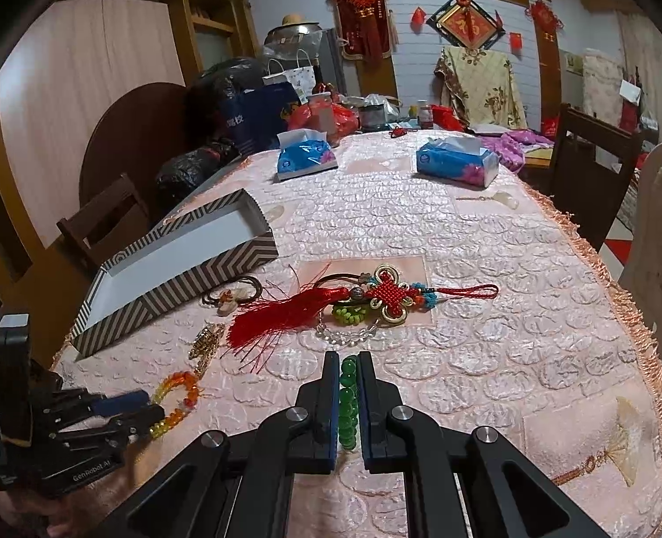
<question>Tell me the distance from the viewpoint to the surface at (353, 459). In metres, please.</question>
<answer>About 0.135 metres</answer>
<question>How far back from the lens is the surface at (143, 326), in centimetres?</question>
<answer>About 27.9 centimetres</answer>
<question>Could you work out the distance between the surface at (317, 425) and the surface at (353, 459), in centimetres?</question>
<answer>About 9.6 centimetres</answer>
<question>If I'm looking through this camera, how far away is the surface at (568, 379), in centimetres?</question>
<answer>About 13.1 centimetres</answer>
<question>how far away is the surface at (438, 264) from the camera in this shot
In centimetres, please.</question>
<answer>About 26.0 centimetres</answer>
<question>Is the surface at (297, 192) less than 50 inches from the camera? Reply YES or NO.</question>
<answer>YES</answer>
